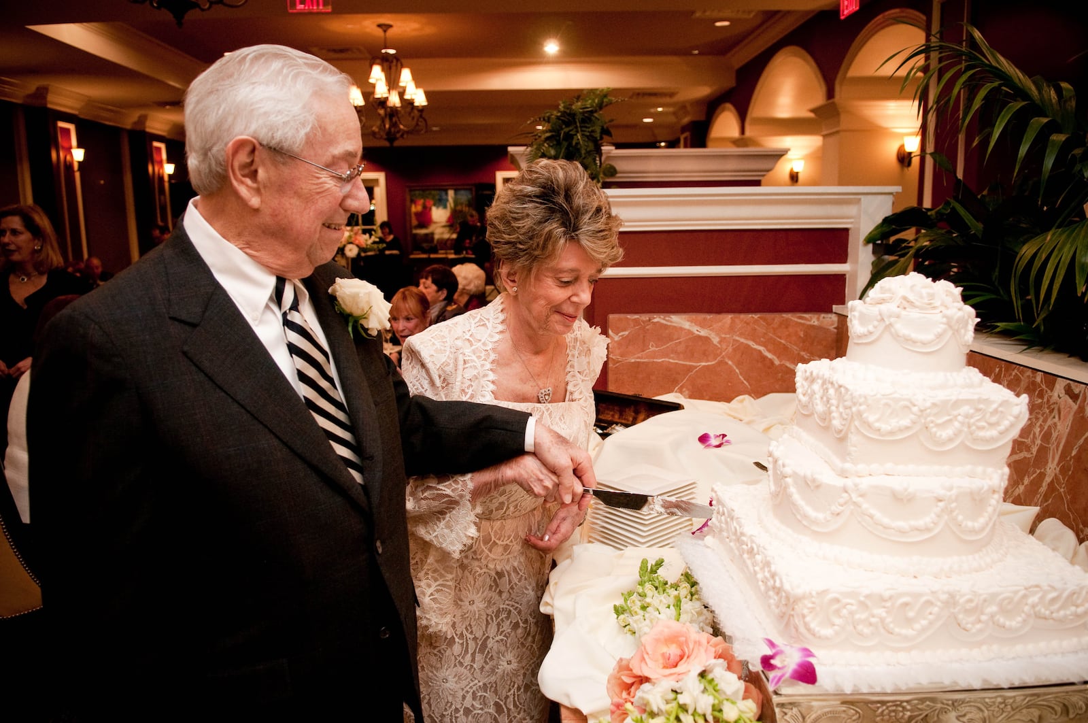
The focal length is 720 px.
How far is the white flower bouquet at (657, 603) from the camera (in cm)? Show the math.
Edge pixels: (614, 612), (712, 613)
True size ≈ 19.3 cm
Size in pixels = sqrt((712 - 614)^2 + (613 - 612)^2) = 98 px
Depth = focal length * true size / size in pixels = 720 * 19.3 / 98 = 141.8 cm
